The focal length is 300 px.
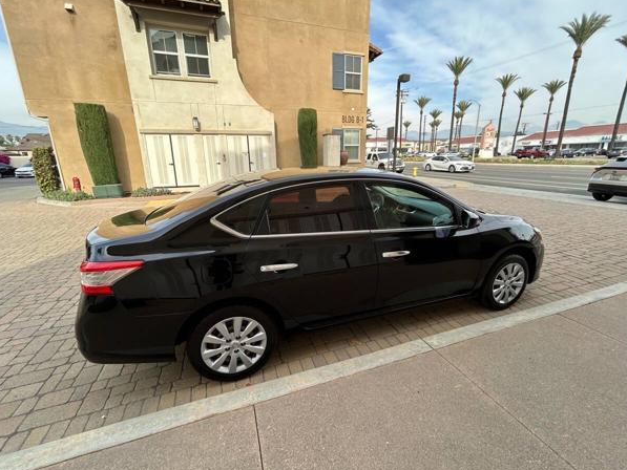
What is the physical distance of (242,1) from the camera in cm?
1125

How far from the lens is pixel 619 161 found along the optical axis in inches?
377

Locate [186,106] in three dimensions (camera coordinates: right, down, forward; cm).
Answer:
(-464, -470, 1096)

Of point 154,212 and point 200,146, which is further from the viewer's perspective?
point 200,146

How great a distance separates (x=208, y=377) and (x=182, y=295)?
0.75 meters

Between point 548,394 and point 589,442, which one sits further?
point 548,394

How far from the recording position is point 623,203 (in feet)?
32.1

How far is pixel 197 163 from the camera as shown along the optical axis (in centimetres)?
1153

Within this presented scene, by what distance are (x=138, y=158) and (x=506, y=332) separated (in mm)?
12540

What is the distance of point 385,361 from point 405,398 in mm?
407

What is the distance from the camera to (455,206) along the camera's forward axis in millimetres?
3047

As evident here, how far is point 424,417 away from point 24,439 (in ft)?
8.86

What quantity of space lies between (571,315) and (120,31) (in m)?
13.7

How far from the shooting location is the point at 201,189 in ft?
10.6

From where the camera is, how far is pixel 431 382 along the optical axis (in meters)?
2.42

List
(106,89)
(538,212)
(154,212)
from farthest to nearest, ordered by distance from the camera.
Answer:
(106,89), (538,212), (154,212)

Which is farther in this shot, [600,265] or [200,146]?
[200,146]

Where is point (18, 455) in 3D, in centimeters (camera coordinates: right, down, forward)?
(-184, 138, 191)

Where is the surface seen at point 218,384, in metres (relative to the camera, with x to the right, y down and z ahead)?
(-0.77, 1.22, 2.47)

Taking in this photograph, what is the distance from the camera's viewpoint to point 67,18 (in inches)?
384

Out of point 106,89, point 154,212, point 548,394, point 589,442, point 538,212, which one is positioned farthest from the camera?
point 106,89

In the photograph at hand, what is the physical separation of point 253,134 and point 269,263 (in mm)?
10814

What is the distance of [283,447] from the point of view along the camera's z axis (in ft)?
6.33
